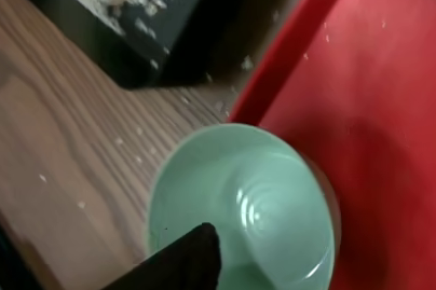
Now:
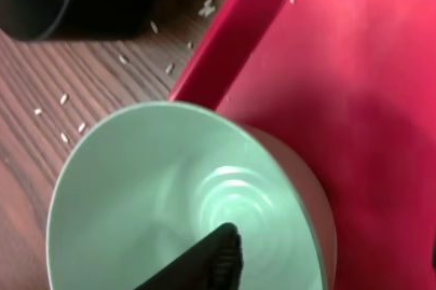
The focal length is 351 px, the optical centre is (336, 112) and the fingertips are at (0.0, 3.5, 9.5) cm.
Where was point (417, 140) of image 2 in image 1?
[393, 150]
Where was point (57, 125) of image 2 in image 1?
[134, 151]
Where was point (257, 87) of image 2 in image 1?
[282, 116]
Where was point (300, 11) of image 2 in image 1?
[312, 64]
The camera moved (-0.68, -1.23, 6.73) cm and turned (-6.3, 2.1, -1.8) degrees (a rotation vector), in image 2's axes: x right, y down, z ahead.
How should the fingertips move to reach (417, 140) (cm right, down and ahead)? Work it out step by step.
In image 1: (393, 150)
Lens distortion: small
Corrected for the turn = (393, 150) rotated by (6.3, -2.1, 1.8) degrees = (379, 113)
Shift in x = 379 - 417 = -38 px
Pixels from centre = 379 - 336 = 43 px
Depth = (focal length * move right - pixels from centre * move ahead) / shift = (351 * (-0.68) - 43 * 6.73) / (-38) = (-238.68 - 289.39) / (-38) = -528.07 / (-38) = 13.9 cm
Right of the camera = (x - centre x) * depth / focal length = (417 - 336) * 13.9 / 351 = 3.2 cm
Down from the camera = (y - centre y) * depth / focal length = (140 - 112) * 13.9 / 351 = 1.1 cm
From the fingertips = (right, down, depth) - fingertips = (3.2, 1.1, 13.9) - (0.0, 3.5, 9.5) = (3.2, -2.4, 4.4) cm
Would the fingertips close on that exact spot? no
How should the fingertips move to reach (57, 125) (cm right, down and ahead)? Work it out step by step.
In image 1: (134, 151)
Lens distortion: small
Corrected for the turn = (134, 151) rotated by (6.3, -2.1, 1.8) degrees = (117, 106)
Shift in x = 117 - 57 = 60 px
Pixels from centre = 117 - 336 = -219 px
Depth = (focal length * move right - pixels from centre * move ahead) / shift = (351 * (-0.68) - (-219) * 6.73) / 60 = (-238.68 - (-1473.87)) / 60 = 1235.19 / 60 = 20.6 cm
Right of the camera ~ -16.6 cm
Down from the camera ~ 0.8 cm
From the fingertips = (right, down, depth) - fingertips = (-16.6, 0.8, 20.6) - (0.0, 3.5, 9.5) = (-16.6, -2.7, 11.1) cm
Would the fingertips close on that exact spot? no
